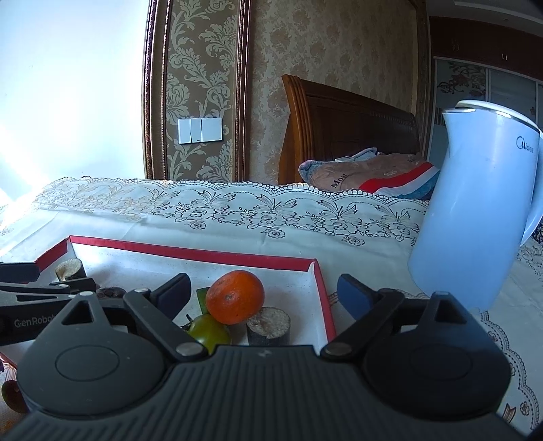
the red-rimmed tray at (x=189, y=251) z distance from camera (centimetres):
25.8
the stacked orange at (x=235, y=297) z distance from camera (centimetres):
16.3
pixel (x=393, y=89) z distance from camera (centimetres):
171.7
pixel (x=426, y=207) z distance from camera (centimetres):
47.9
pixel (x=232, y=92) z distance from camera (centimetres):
87.5
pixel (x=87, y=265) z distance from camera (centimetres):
25.6
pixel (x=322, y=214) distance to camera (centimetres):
43.9
